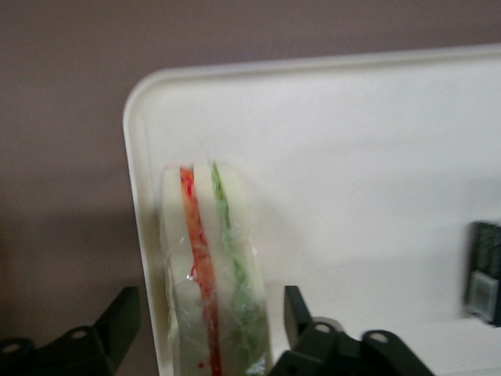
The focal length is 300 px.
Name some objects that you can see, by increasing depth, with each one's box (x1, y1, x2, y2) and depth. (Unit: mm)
1. wrapped sandwich: [160, 164, 271, 376], 152 mm
2. white tray: [124, 46, 501, 376], 220 mm
3. black box: [466, 222, 501, 327], 221 mm

